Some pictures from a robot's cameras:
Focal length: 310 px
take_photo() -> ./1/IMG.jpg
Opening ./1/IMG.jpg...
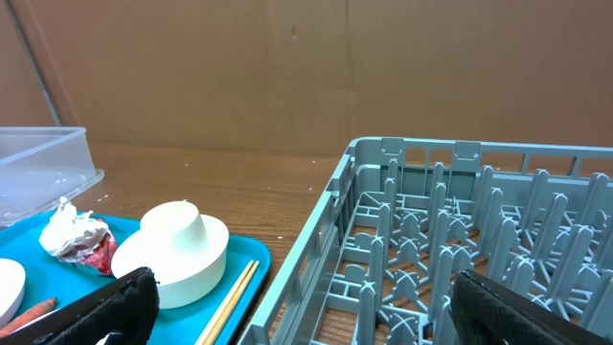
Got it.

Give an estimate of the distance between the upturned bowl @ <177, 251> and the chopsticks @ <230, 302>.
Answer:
About 7.4cm.
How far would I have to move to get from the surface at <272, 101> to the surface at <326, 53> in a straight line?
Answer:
About 14.8cm.
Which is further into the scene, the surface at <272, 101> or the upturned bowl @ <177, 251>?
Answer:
The surface at <272, 101>.
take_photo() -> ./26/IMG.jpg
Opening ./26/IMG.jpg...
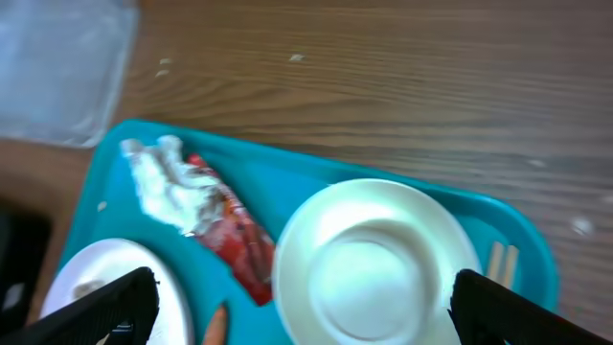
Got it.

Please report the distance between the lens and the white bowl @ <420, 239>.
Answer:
About 17.6cm.
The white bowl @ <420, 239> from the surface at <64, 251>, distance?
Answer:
About 37.1cm.
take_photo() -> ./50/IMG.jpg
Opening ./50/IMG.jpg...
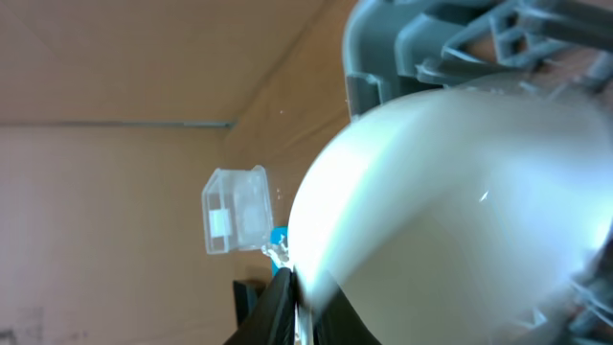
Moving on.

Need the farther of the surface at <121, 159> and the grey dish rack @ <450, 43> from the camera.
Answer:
The surface at <121, 159>.
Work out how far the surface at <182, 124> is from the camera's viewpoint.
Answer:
About 97.7cm.
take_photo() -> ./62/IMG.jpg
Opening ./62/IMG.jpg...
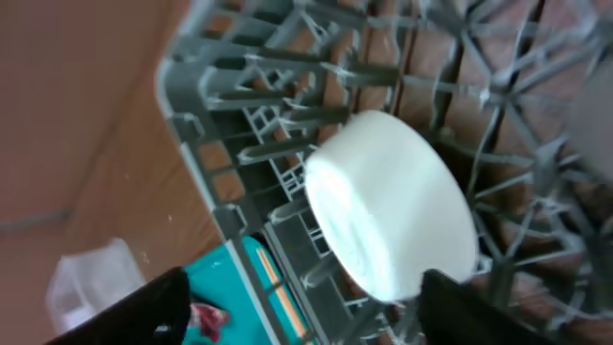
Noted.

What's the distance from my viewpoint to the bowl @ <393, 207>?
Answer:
About 14.6cm.
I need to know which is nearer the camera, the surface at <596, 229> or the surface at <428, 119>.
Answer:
The surface at <596, 229>.
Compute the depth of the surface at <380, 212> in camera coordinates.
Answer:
About 14.7cm.
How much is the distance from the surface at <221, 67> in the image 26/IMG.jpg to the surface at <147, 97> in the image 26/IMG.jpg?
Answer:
About 9.9cm.
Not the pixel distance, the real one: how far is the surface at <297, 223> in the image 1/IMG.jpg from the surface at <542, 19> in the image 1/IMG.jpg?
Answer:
About 46.5cm.
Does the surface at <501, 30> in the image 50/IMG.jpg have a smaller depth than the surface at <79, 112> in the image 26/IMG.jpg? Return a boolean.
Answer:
True
